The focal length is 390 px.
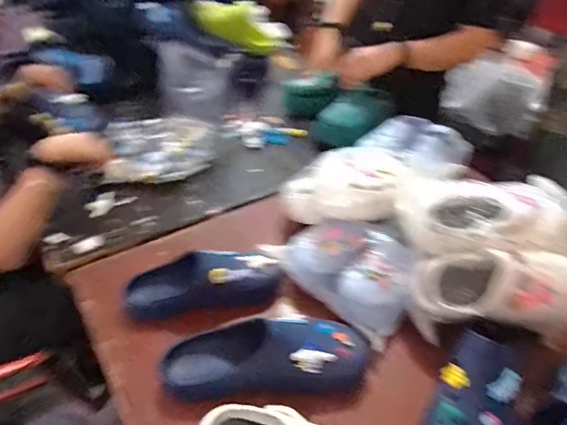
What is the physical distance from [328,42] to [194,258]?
0.948 meters

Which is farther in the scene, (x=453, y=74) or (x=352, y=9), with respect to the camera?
(x=453, y=74)

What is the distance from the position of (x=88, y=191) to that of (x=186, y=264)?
440 mm

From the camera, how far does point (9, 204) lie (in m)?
0.850

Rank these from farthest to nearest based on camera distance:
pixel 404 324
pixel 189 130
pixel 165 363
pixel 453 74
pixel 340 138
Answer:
pixel 453 74, pixel 340 138, pixel 189 130, pixel 404 324, pixel 165 363

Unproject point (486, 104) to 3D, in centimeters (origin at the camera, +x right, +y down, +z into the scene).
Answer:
(90.0, -47.3, 171.0)

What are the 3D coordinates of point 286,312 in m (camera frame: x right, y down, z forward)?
(0.007, 0.178, 0.671)

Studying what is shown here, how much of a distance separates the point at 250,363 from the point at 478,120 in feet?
5.424

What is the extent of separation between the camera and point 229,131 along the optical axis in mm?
1115

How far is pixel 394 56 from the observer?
104.6 centimetres

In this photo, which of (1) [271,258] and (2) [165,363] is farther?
(1) [271,258]

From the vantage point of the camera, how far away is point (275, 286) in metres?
0.691

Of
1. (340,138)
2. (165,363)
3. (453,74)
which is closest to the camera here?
(165,363)

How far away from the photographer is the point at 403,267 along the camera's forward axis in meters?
0.625

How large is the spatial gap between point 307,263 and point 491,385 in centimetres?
34.5

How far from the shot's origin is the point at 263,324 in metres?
0.590

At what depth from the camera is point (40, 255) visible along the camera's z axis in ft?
2.699

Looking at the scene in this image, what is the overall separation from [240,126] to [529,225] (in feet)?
2.620

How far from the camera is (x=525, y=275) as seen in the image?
0.553 metres

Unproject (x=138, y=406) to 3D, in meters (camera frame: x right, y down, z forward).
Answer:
(-0.211, 0.286, 0.561)

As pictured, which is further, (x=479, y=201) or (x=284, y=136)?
(x=284, y=136)

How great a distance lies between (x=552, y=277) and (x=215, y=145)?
82.5 centimetres

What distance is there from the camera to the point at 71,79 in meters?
1.171
